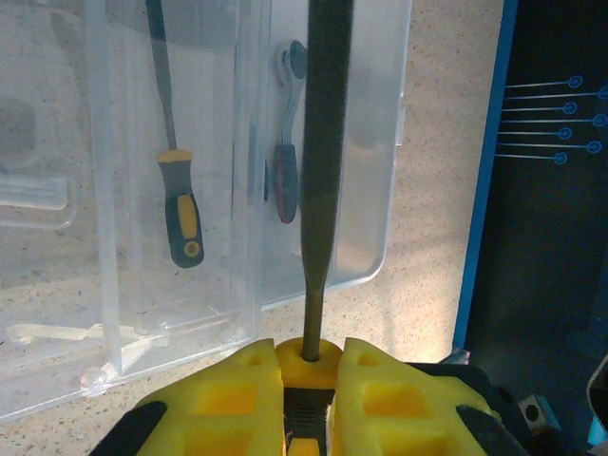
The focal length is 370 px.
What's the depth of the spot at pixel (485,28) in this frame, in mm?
Maybe 515 mm.
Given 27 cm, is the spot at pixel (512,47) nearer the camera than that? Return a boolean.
false
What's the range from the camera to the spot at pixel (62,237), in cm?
Somewhere near 22.9 cm.
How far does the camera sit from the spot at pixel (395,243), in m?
Roughly 0.471 m from the viewpoint.
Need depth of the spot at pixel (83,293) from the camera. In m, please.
The camera is 0.243 m from the spot at pixel (83,293).
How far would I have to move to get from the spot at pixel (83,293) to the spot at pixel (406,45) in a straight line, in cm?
Around 30.1 cm, point to point.
